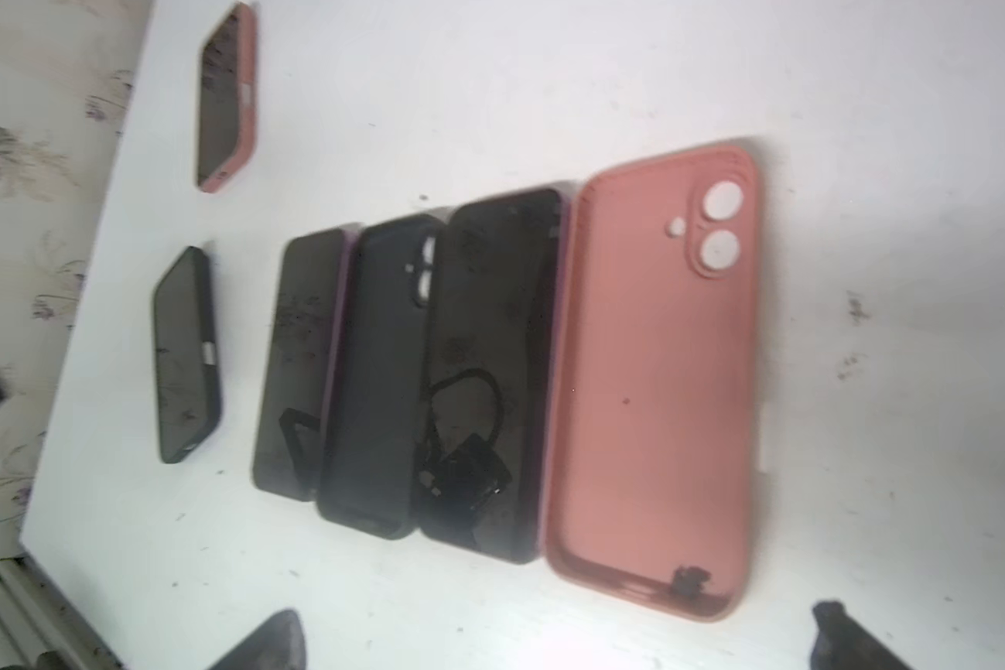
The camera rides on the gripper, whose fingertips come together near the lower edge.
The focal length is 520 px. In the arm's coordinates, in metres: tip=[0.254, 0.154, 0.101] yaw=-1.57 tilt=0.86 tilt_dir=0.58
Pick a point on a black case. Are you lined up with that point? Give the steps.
Black case: pixel (375, 418)
Where the gripper would land if lowered vertically: (706, 565)
Error right in the image ~ -0.168 m
Error up in the image ~ 0.054 m
Image right, in the arm's axes = (cos(yaw), sin(yaw)) = (cos(-1.57), sin(-1.57)) = (0.001, -1.000)
Image up, in the arm's axes = (-sin(yaw), cos(yaw)) = (1.000, 0.001)
Move = error right * image right + error up * image up = -0.168 * (0.001, -1.000) + 0.054 * (1.000, 0.001) = (0.054, 0.168) m
New position = tip + move = (0.254, 0.154) + (0.054, 0.168) = (0.308, 0.322) m
Length of the move = sqrt(0.054**2 + 0.168**2) = 0.176 m
Lined up (within 0.02 m)? 0.176 >= 0.02, so no
